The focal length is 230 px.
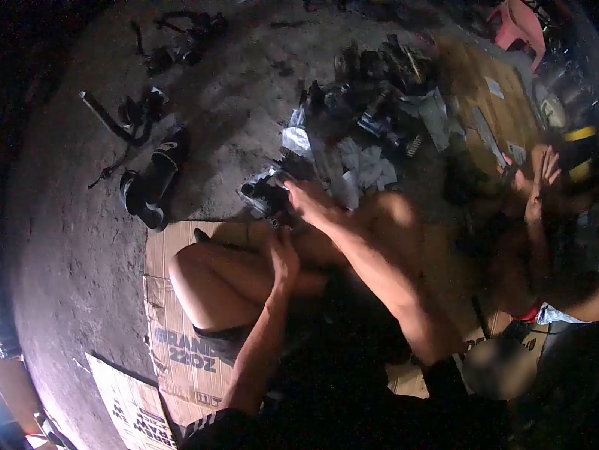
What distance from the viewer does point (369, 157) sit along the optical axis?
1.973ft

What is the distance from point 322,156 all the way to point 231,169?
27.8 cm

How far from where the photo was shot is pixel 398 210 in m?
0.44

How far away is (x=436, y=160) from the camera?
57.1 centimetres

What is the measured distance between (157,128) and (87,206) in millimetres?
540

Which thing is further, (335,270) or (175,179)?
(175,179)

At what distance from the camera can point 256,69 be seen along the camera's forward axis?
0.69 meters

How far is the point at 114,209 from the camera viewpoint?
2.327 ft

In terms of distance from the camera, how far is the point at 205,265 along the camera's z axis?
47.4cm

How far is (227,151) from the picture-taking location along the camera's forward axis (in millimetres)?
674

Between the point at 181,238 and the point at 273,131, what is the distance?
17.80 inches

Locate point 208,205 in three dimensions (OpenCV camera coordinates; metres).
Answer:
(-0.281, -0.061, 0.672)

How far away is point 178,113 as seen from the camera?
69.0 centimetres

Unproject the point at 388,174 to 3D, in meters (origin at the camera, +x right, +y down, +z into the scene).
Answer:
(0.246, -0.137, 0.590)

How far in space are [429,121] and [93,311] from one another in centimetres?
156.2

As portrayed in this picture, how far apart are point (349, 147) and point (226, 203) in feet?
1.29

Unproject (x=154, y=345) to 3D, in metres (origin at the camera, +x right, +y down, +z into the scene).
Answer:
(-0.534, 0.453, 0.646)

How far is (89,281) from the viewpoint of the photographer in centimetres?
71.1

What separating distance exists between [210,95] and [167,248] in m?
0.57

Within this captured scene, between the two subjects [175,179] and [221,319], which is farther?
[175,179]
